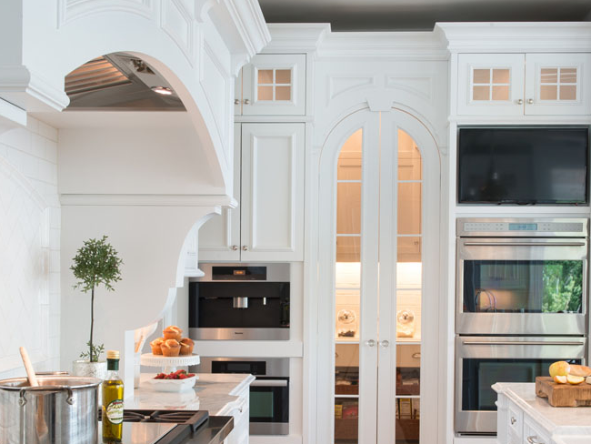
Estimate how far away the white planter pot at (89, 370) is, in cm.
248.4
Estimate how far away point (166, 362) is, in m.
3.115
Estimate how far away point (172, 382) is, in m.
2.957
